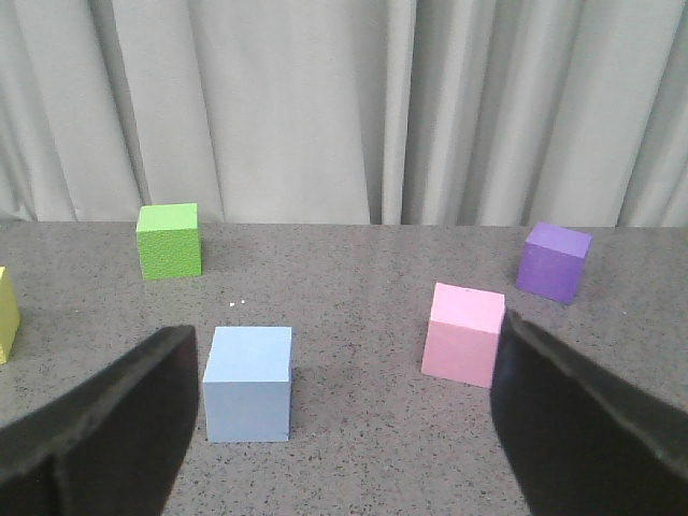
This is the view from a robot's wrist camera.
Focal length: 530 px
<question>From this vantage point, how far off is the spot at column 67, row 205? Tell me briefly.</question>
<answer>The spot at column 67, row 205 is at a depth of 680 mm.</answer>
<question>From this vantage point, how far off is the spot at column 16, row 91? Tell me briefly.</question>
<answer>The spot at column 16, row 91 is at a depth of 607 mm.</answer>
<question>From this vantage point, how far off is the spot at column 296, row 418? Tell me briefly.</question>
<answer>The spot at column 296, row 418 is at a depth of 418 mm.</answer>
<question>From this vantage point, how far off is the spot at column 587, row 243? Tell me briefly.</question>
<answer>The spot at column 587, row 243 is at a depth of 572 mm.</answer>
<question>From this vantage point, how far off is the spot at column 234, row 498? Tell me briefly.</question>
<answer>The spot at column 234, row 498 is at a depth of 357 mm.</answer>
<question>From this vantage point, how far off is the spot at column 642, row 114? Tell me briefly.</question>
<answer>The spot at column 642, row 114 is at a depth of 666 mm.</answer>
